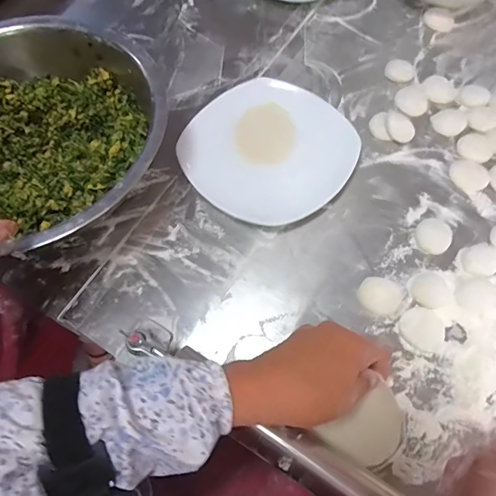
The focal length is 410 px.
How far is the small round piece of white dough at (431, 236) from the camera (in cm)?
41.2
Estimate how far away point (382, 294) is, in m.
0.378
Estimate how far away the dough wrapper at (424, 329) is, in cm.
37.3
